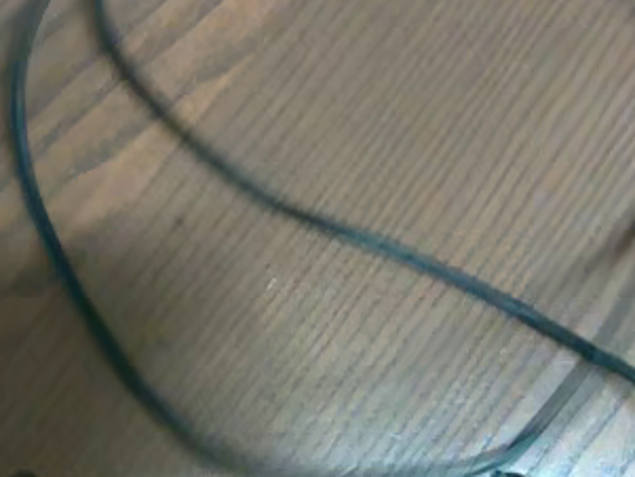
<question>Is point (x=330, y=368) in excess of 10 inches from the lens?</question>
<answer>Nope.</answer>
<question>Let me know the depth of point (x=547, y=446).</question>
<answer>Around 8 inches.</answer>
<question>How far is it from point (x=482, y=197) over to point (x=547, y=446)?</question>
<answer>Around 3 inches.</answer>
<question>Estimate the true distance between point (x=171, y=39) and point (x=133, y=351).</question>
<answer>Around 4 inches.</answer>
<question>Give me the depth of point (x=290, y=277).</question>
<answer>Around 9 inches.</answer>
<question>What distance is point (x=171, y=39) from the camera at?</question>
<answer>Around 9 inches.</answer>
